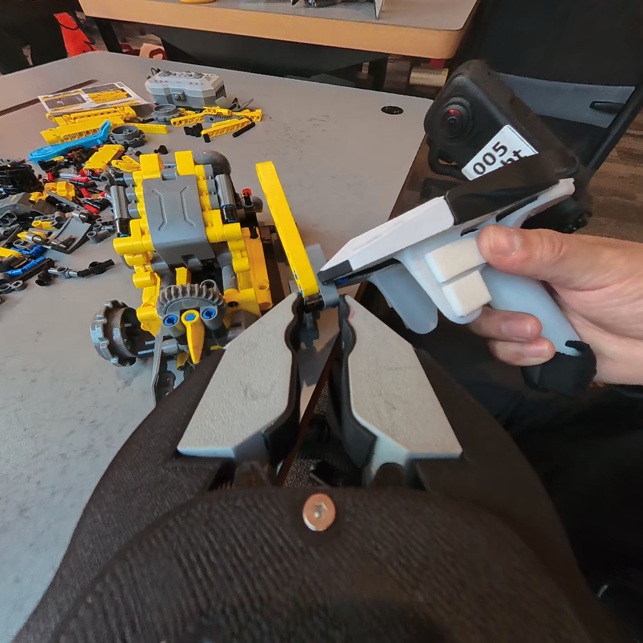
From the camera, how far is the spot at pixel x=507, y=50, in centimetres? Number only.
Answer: 72.7
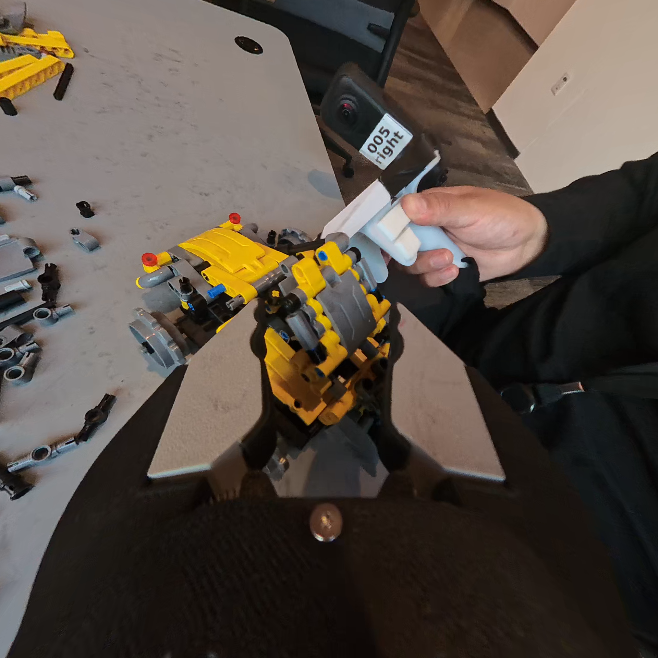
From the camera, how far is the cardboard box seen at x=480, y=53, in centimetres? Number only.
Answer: 301.9
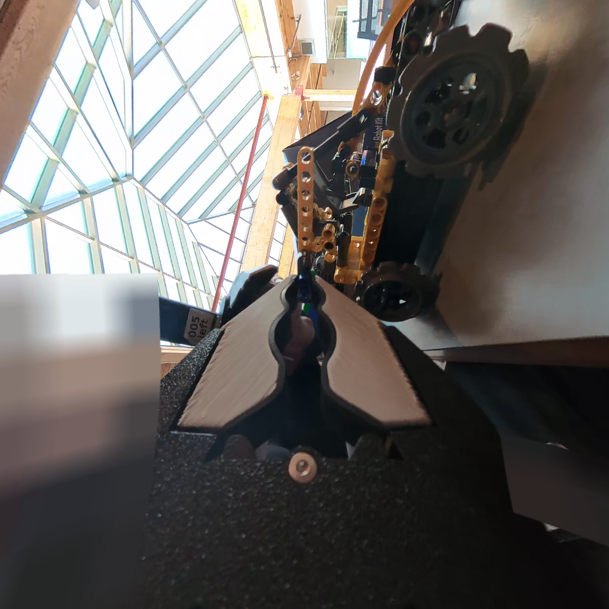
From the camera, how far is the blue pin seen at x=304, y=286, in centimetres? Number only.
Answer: 13.6
